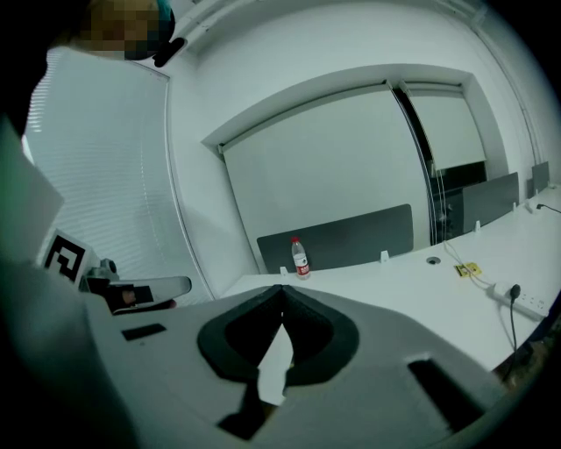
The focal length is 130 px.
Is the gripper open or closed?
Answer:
The gripper looks closed, with its tips together.
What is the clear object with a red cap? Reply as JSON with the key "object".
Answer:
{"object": "bottle"}
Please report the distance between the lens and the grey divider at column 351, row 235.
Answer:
Approximately 57.5 cm.
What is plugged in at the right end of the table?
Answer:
a white power strip
